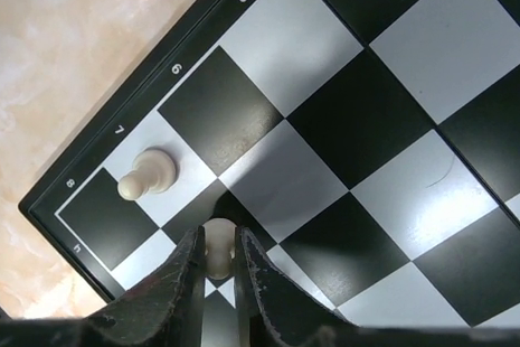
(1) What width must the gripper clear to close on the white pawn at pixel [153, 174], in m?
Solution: 0.014 metres
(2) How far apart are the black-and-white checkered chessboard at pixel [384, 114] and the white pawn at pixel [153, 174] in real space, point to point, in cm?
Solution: 7.7 centimetres
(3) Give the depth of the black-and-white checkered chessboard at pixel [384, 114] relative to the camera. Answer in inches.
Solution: 5.2 inches
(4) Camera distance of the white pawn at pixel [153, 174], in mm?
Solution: 150 millimetres
